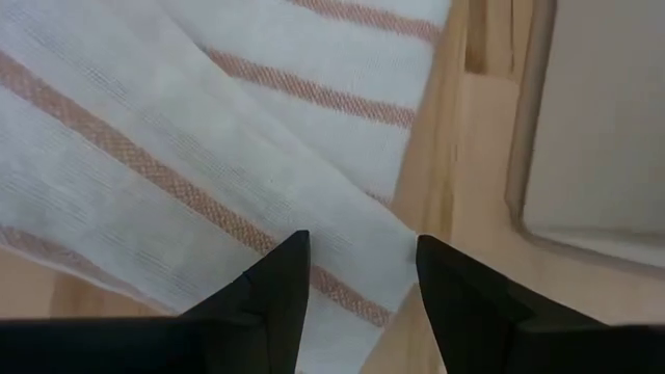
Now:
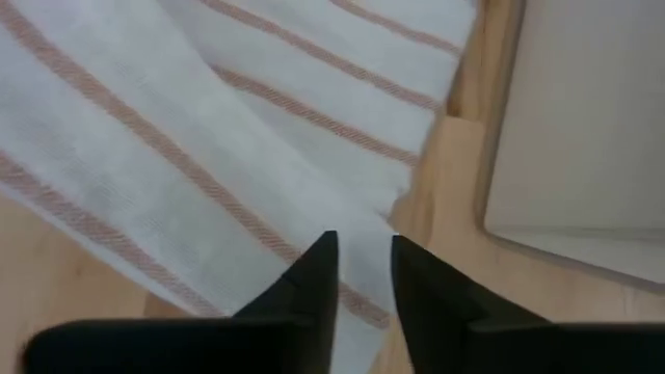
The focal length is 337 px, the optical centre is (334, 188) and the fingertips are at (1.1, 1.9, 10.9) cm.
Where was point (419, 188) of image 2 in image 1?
[432, 173]
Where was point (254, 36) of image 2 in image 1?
out of view
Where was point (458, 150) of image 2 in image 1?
[484, 119]
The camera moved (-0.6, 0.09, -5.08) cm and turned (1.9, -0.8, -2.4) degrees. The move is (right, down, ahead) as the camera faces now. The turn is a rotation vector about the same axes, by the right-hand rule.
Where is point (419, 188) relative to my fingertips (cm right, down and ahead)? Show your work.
Match in image 1: (432, 173)
Lens distortion: small
With the camera's turn undone = (432, 173) rotated by (-1.9, 0.8, 2.4) degrees = (437, 188)
Parallax in x = 437 − 419 = 18 px
Pixels from centre = 437 − 334 = 103 px
Depth = (focal length × move right − pixels from centre × move ahead) ÷ parallax = (337 × (-0.6) − 103 × (-5.08)) ÷ 18 = (-202.2 − (-523.24)) ÷ 18 = 321.04 ÷ 18 = 17.8 cm
Right of the camera = (x − centre x) × depth ÷ focal length = (419 − 334) × 17.8 ÷ 337 = 4.5 cm
Down from the camera = (y − centre y) × depth ÷ focal length = (188 − 188) × 17.8 ÷ 337 = 0.0 cm
From the fingertips = (right, down, depth) − fingertips = (4.5, 0.0, 17.8) − (1.1, 1.9, 10.9) = (3.4, -1.9, 6.9) cm
Between the fingers? no
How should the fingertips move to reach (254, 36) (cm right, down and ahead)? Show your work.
Match in image 1: out of view, so can't triangulate
Depth ≈ 16.5 cm
Right of the camera = (x − centre x) × depth ÷ focal length = (254 − 334) × 16.5 ÷ 337 = -3.9 cm
Down from the camera = (y − centre y) × depth ÷ focal length = (36 − 188) × 16.5 ÷ 337 = -7.4 cm
From the fingertips = (right, down, depth) − fingertips = (-3.9, -7.4, 16.5) − (1.1, 1.9, 10.9) = (-5.0, -9.3, 5.6) cm
Between the fingers? no
